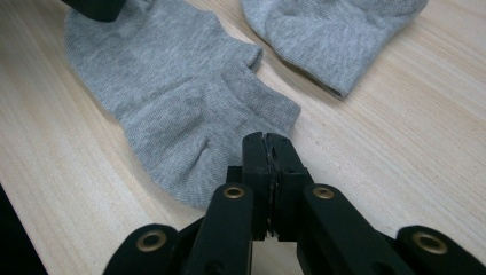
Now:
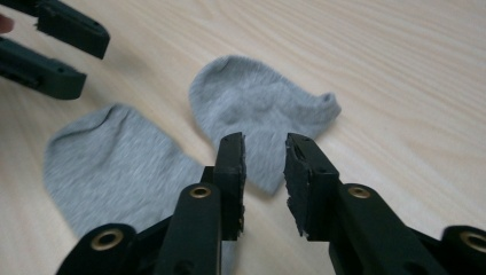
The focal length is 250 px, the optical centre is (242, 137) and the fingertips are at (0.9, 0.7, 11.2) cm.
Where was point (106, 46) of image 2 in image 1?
out of view
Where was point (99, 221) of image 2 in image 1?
[132, 97]
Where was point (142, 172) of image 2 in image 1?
[181, 49]
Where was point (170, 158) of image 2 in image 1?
[214, 36]
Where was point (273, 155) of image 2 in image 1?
[347, 49]
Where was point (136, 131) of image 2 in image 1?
[172, 10]
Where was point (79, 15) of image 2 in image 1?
out of view
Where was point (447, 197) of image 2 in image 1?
out of view
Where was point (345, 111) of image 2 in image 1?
[425, 12]
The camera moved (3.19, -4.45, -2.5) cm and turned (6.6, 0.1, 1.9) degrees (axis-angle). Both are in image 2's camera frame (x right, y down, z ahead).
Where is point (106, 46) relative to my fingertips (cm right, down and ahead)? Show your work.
Same point in image 1: out of view, so can't triangulate
Estimated depth ≈ 17.0 cm
Right of the camera ≈ -9.4 cm
Down from the camera ≈ -6.2 cm
Offset = (right, down, depth) - fingertips = (-9.4, -6.2, 17.0) - (0.9, 0.7, 11.2) = (-10.3, -6.9, 5.8) cm
If I closed now, would that point be between the fingertips? no
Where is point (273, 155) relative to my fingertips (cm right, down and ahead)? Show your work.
Same point in image 1: (347, 49)
Lens distortion: small
Corrected for the turn = (347, 49) rotated by (-6.6, -0.1, -1.9) degrees = (341, 77)
Disparity in y = 77 - 155 = -78 px
Pixels from centre = 77 - 137 = -60 px
Depth = (focal length * move down - pixels from centre * move ahead) / disparity = (250 * (-4.45) - (-60) * (-2.5)) / (-78) = (-1112.5 - 150) / (-78) = -1262.5 / (-78) = 16.2 cm
Right of the camera = (x - centre x) * depth / focal length = (273 - 242) * 16.2 / 250 = 2.0 cm
Down from the camera = (y - centre y) * depth / focal length = (155 - 137) * 16.2 / 250 = 1.2 cm
Offset = (right, down, depth) - fingertips = (2.0, 1.2, 16.2) - (0.9, 0.7, 11.2) = (1.1, 0.5, 5.0) cm
If I closed now, would that point be between the fingertips? no
